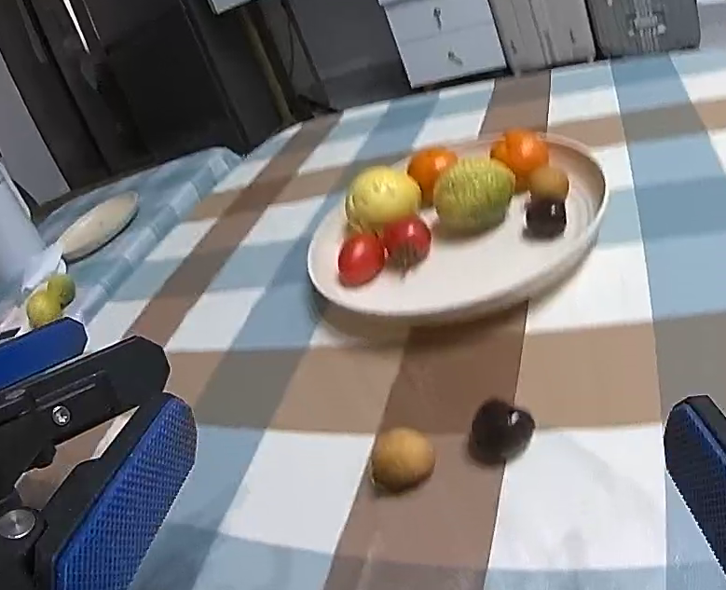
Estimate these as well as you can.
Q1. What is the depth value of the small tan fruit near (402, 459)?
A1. 227 mm, roughly.

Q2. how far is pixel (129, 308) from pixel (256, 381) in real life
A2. Around 213 mm, point to point.

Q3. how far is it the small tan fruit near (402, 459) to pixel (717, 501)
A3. I'd say 156 mm.

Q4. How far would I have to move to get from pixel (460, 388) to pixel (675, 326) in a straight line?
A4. Around 109 mm, point to point.

